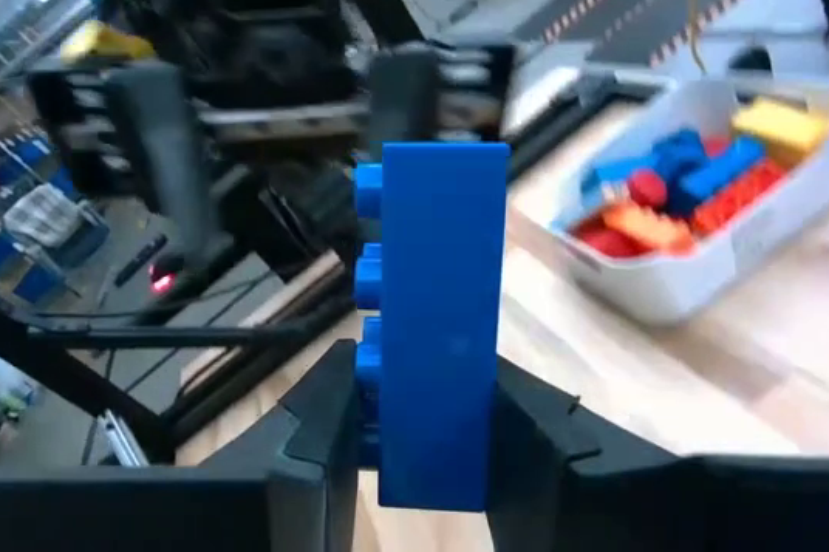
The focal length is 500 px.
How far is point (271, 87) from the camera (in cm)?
19.4
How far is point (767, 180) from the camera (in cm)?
36.2
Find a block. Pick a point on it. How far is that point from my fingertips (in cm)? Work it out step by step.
Where the fingertips would meet: pixel (413, 363), depth ≈ 10.9 cm
Block: pixel (441, 175), depth ≈ 7.8 cm
Forward = object depth − fingertip depth = 7.8 − 10.9 = -3.1 cm
Right of the fingertips ≈ 0.1 cm
Down from the fingertips ≈ -3.4 cm
Total distance = √(forward² + right² + down²) = √((-3.1)² + 0.1² + (-3.4)²) = 4.6 cm
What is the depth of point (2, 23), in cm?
428.4
